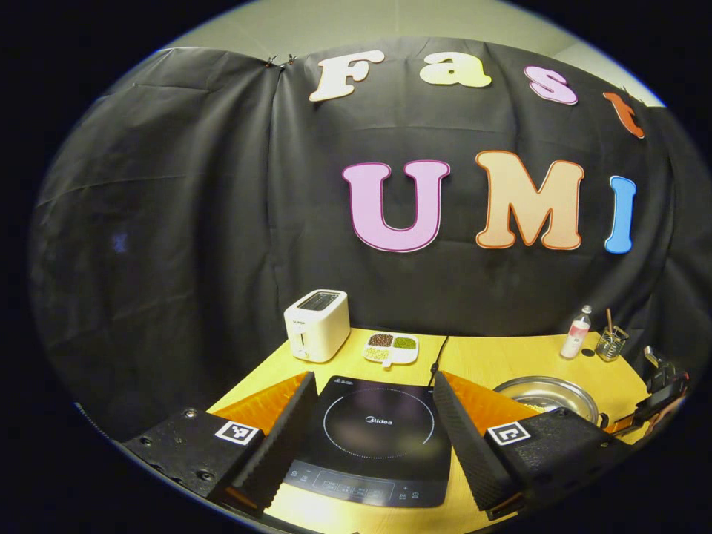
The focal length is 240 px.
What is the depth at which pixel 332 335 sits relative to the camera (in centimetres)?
60.6

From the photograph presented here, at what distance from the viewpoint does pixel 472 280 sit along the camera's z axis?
624mm

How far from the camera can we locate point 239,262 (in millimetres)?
752

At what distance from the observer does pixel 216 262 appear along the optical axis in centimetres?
67.4

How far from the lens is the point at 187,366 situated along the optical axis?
0.543 m

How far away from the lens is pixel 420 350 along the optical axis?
626mm

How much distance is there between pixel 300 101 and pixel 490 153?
688 mm

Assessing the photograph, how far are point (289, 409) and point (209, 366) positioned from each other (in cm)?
78.4

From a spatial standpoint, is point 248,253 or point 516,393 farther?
point 248,253

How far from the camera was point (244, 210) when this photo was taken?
0.734 meters

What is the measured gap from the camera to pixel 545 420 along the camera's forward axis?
0.049m

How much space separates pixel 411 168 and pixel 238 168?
22.35 inches

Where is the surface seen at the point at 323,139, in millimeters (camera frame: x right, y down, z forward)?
(-115, -474, 669)

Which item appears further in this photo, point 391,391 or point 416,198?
point 416,198

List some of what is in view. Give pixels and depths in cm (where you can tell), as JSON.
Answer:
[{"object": "wire holder", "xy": [612, 343]}, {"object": "steel pot", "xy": [548, 394], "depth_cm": 29.2}, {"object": "white toaster", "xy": [317, 325], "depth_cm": 55.1}, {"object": "yellow wooden table", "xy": [495, 360], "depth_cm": 51.6}, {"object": "small bottle", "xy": [576, 334]}, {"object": "black induction cooktop", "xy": [376, 437]}]

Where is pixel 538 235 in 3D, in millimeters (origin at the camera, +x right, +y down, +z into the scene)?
(499, -104, 510)

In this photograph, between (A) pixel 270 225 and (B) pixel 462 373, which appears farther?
(A) pixel 270 225

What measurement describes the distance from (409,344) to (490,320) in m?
0.271
